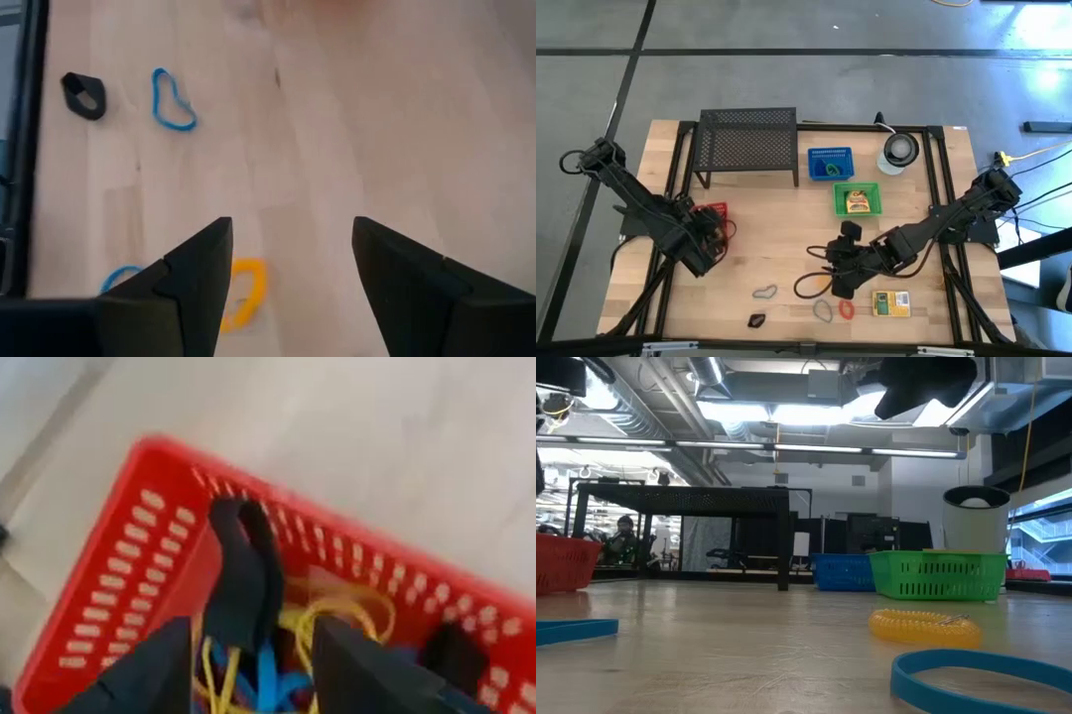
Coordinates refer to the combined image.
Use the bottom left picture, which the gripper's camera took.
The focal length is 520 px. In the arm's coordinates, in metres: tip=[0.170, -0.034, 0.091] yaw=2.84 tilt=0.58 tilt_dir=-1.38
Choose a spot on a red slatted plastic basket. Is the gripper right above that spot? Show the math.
Red slatted plastic basket: pixel (119, 562)
Going straight down, the gripper lands at: (294, 635)
Error right in the image ~ -0.065 m
Error up in the image ~ 0.028 m
Image right, in the arm's axes = (cos(yaw), sin(yaw)) = (cos(2.84), sin(2.84)) = (-0.955, 0.297)
Image up, in the arm's axes = (-sin(yaw), cos(yaw)) = (-0.297, -0.955)
Move = error right * image right + error up * image up = -0.065 * (-0.955, 0.297) + 0.028 * (-0.297, -0.955) = (0.054, -0.046) m
Target = tip + move = (0.170, -0.034) + (0.054, -0.046) = (0.224, -0.080) m
Length of the move = sqrt(0.054**2 + (-0.046)**2) = 0.071 m
Lined up (within 0.02 m)? 0.071 >= 0.02, so no
